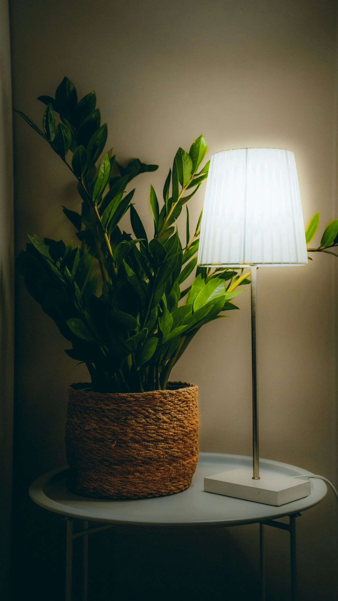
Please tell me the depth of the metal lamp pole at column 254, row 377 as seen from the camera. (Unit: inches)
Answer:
approx. 40.1 in
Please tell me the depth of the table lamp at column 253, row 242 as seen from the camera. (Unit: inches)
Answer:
approx. 36.9 in
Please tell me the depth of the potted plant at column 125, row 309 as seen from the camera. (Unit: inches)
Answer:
approx. 36.3 in
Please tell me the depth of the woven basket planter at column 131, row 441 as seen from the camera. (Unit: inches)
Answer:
approx. 37.8 in
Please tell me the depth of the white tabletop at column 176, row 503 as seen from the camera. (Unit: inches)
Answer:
approx. 38.1 in
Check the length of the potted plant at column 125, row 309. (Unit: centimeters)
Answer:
approx. 62.4 cm
